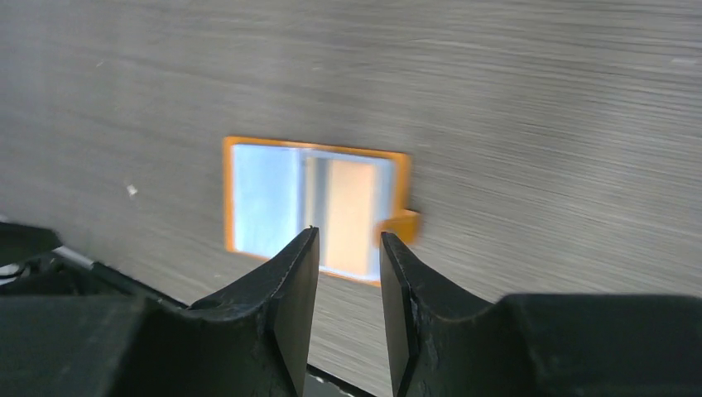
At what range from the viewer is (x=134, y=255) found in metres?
0.382

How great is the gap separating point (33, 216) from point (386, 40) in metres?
0.476

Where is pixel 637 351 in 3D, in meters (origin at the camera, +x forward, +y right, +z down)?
(0.031, 0.024, 0.013)

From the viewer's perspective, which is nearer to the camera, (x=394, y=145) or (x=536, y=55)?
(x=536, y=55)

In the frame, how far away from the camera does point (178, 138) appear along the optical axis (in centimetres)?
33.0

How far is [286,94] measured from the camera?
281mm

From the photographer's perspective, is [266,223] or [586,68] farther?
[266,223]

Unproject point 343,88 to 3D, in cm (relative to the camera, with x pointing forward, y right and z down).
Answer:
(26.3, -0.7, -8.2)

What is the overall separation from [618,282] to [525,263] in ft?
0.178

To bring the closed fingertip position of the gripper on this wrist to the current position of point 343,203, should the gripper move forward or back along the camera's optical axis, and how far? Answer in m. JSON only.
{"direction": "forward", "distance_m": 0.121}

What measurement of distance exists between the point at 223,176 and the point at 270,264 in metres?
0.235

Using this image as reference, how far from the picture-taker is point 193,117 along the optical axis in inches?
12.55

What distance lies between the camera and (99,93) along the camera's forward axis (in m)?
0.356

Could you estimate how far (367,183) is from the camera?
0.862ft

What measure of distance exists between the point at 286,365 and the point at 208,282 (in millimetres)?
296

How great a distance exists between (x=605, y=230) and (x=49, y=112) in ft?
1.744

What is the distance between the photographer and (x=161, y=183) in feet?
1.140

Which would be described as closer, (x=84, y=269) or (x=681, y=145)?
(x=681, y=145)

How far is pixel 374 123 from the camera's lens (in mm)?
260

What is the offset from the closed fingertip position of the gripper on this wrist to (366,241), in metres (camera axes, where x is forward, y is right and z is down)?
(0.121, 0.013, 0.014)

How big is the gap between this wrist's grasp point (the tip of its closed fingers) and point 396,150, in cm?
12.5

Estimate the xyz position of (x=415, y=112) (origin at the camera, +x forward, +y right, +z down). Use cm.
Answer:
(24.8, 4.3, -6.0)

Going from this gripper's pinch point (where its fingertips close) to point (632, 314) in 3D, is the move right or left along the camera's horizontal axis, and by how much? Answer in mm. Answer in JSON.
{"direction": "right", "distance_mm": 29}

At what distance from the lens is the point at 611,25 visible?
0.655 feet

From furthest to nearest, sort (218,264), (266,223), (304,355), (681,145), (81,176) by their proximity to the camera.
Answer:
(81,176)
(218,264)
(266,223)
(681,145)
(304,355)

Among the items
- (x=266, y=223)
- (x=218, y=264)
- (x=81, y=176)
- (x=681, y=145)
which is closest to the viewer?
(x=681, y=145)

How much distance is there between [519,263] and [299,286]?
0.622ft
